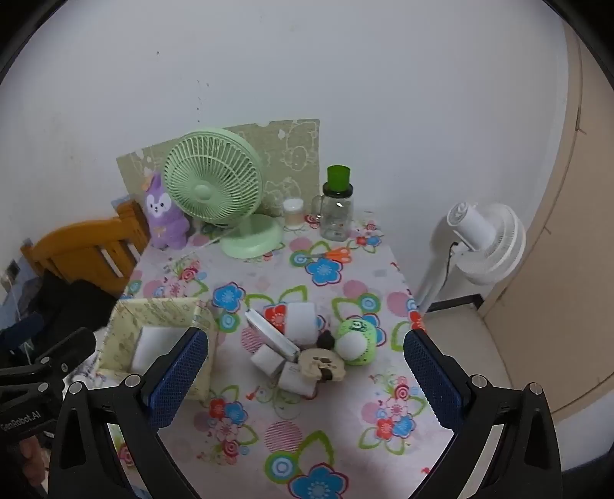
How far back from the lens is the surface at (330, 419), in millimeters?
About 307 millimeters.
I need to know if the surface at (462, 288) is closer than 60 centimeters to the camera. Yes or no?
No.
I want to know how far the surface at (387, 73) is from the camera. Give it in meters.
About 0.423 meters.
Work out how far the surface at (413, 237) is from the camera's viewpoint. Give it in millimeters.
About 814 millimeters.
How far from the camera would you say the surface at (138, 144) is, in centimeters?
About 47.6 centimeters.
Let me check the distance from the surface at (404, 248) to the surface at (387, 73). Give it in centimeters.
About 62.4 centimeters.
